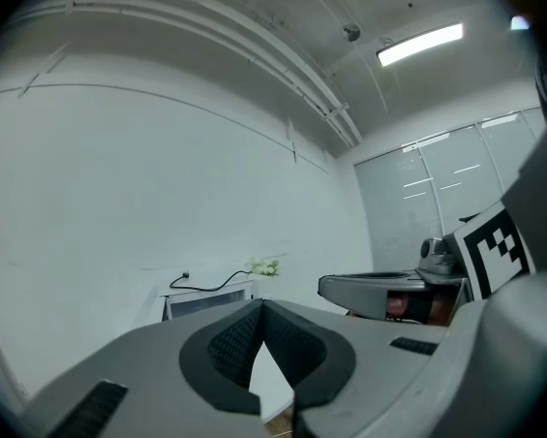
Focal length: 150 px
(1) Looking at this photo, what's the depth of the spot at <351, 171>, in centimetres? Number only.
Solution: 251.0
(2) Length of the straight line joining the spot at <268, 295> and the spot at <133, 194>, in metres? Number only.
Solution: 0.837
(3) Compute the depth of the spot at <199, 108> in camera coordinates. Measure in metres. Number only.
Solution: 0.925
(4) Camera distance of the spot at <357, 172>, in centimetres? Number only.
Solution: 245.1
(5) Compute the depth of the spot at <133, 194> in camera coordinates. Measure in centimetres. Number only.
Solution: 56.0
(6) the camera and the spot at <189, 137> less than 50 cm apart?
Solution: No
